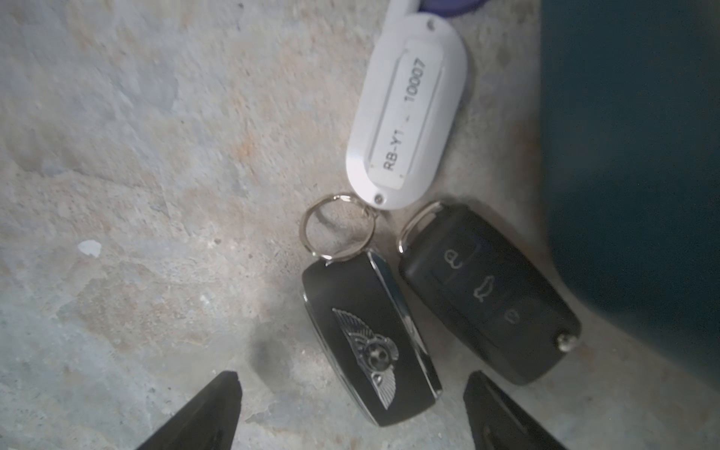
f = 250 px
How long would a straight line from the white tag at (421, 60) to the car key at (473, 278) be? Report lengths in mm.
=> 68
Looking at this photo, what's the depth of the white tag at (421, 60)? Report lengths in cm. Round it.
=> 8
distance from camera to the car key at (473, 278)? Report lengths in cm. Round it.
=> 8
